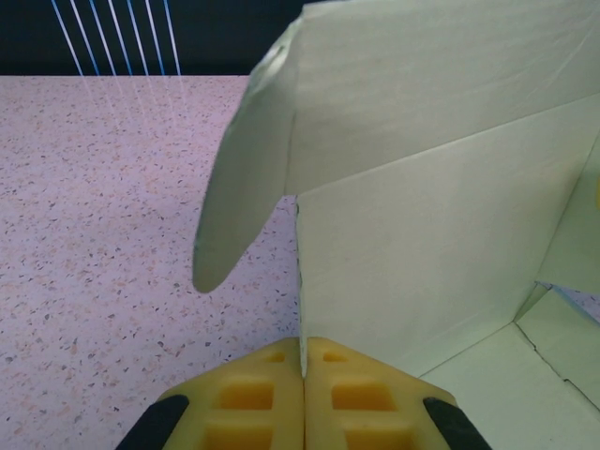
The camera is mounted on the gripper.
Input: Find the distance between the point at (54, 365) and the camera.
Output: around 19.0 cm
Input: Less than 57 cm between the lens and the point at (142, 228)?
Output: yep
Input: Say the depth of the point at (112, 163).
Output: around 30.2 cm
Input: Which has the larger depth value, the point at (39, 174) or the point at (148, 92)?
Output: the point at (148, 92)
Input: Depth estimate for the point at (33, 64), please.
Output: around 41.1 cm
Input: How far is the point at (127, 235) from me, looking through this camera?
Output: around 25.1 cm
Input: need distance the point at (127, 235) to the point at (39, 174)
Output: around 10.8 cm
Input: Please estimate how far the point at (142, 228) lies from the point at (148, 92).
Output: around 19.7 cm
